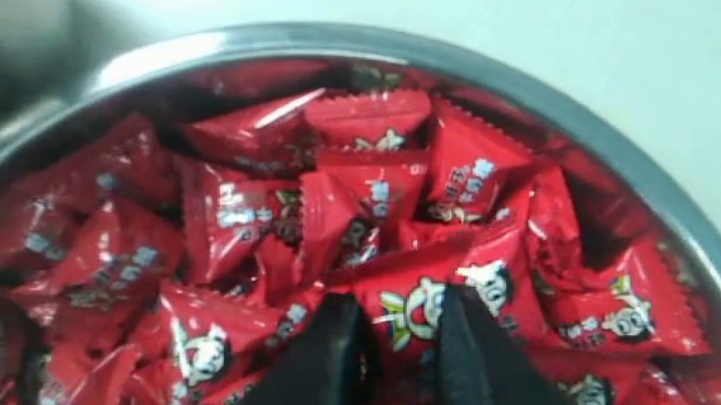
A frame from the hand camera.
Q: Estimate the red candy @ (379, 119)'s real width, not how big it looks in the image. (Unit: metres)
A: 0.013 metres
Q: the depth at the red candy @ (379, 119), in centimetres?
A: 15.4 centimetres
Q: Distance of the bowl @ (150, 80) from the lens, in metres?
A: 0.149 metres
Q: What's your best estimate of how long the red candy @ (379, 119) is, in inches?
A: 1.1 inches
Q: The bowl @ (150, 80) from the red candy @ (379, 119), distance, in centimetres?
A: 5.5 centimetres
